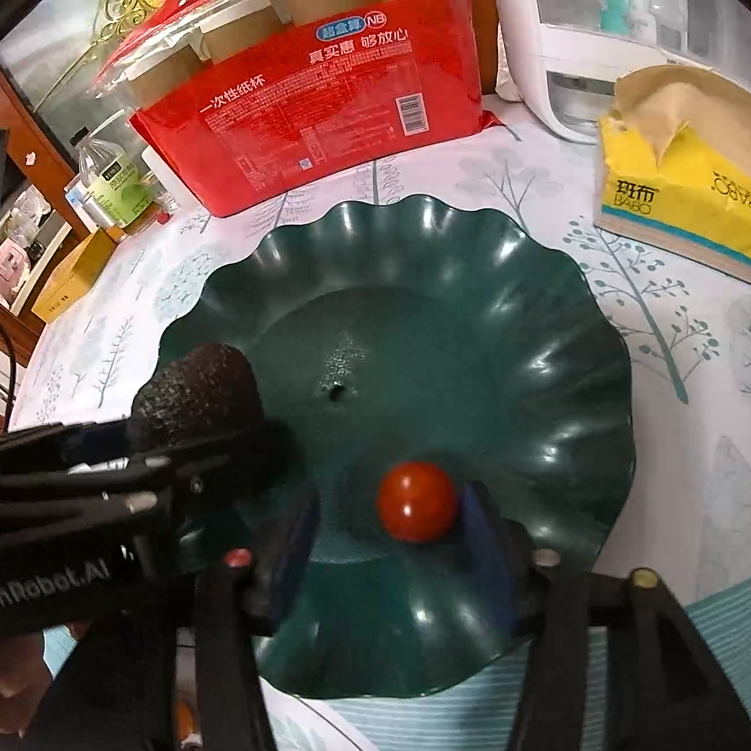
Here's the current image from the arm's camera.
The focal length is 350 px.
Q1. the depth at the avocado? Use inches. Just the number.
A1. 5.3

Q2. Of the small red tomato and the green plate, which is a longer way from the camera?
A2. green plate

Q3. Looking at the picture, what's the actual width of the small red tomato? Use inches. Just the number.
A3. 1.1

